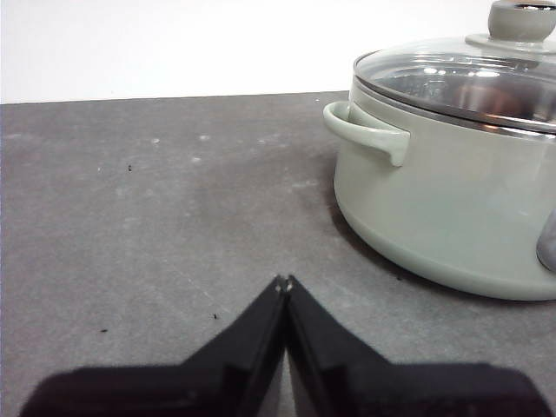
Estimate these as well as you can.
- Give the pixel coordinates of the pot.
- (453, 208)
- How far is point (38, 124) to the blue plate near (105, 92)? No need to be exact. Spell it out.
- No blue plate in this image
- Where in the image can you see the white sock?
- Not found
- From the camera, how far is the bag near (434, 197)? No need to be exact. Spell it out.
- Bag not visible
